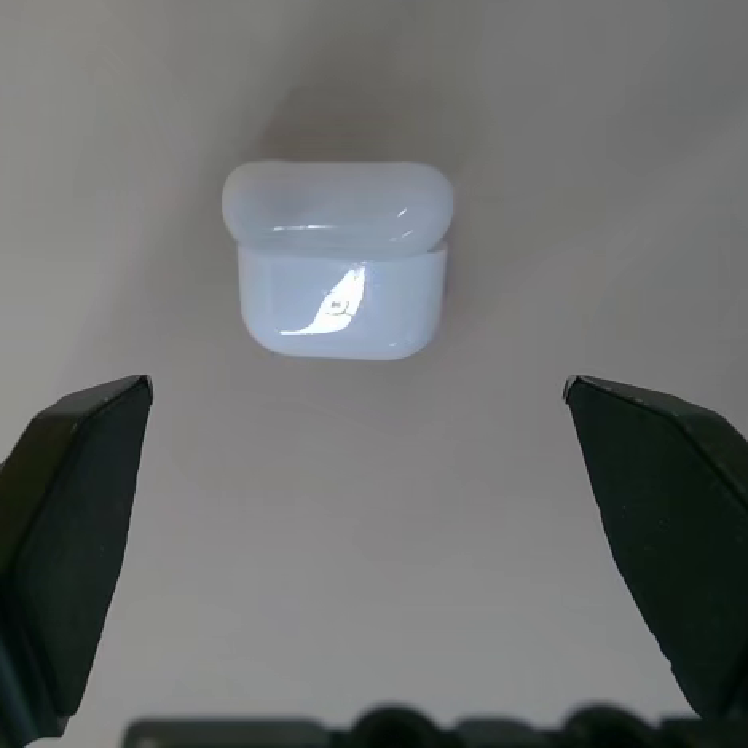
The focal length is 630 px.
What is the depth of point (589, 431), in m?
0.10
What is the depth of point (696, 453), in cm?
7.2
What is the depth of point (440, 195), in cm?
12.3
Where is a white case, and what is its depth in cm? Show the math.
Position in the image: (335, 279)
Endpoints: (239, 259), (446, 262)
Apparent span = sqrt((446 - 239)**2 + (262 - 259)**2) = 207 px
Actual span ~ 4.5 cm
Distance = focal length * actual span / apparent span = 630 * 4.5 / 207 = 13.7 cm
